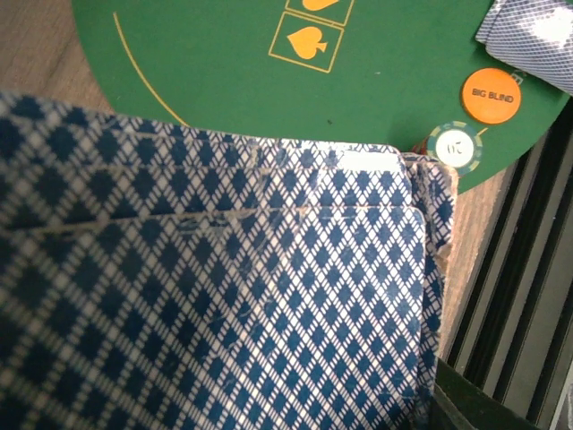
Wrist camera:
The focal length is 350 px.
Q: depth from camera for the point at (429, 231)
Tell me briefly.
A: The point at (429, 231) sits 2.3 in from the camera.
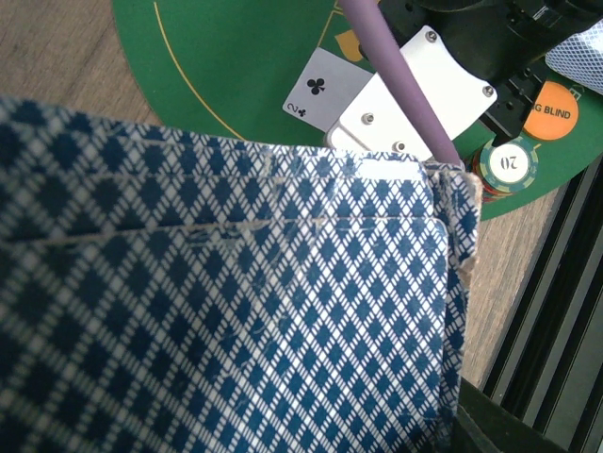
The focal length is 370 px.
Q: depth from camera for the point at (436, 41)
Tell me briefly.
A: The point at (436, 41) sits 7.1 in from the camera.
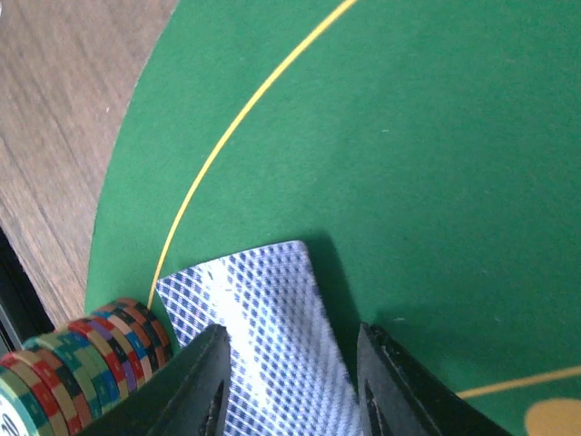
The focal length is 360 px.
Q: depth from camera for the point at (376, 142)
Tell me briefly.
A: The point at (376, 142) sits 3.3 in from the camera.
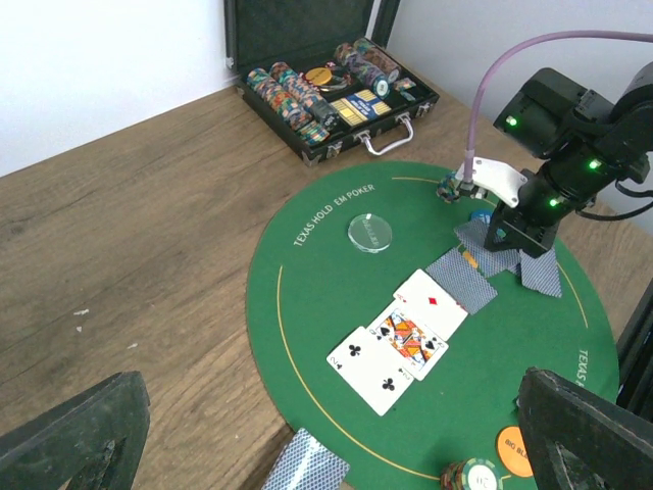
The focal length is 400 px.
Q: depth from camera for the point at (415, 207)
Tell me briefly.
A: The point at (415, 207) sits 23.6 in from the camera.
